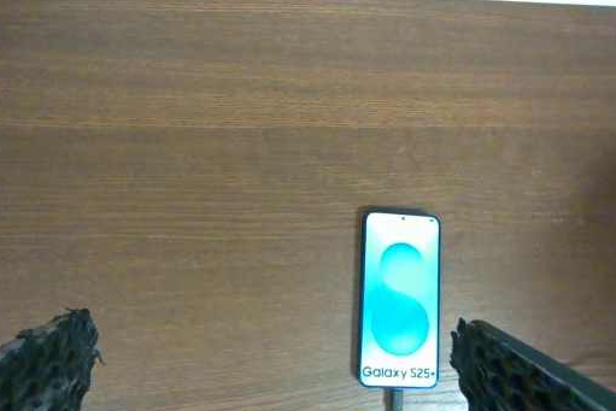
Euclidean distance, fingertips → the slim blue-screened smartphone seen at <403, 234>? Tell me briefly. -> The slim blue-screened smartphone is 29.9 cm away.
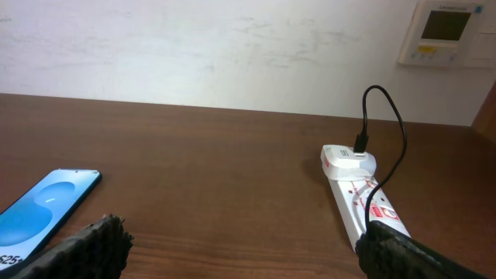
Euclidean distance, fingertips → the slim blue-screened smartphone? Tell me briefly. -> The slim blue-screened smartphone is 32.2 cm away.
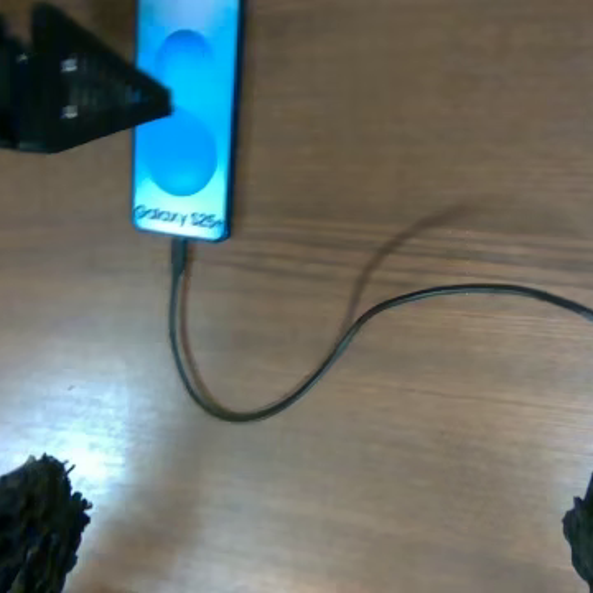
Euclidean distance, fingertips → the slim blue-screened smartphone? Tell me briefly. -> The slim blue-screened smartphone is 32.1 cm away.
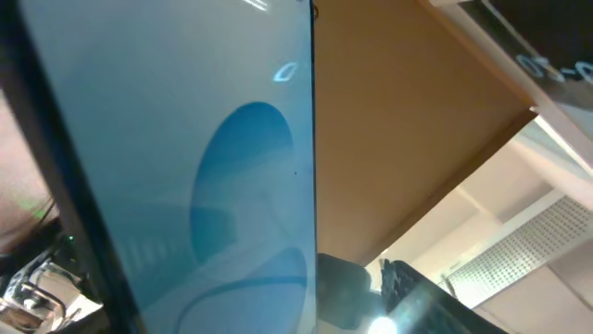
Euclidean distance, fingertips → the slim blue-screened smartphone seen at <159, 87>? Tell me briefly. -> The slim blue-screened smartphone seen at <159, 87> is 6.6 cm away.
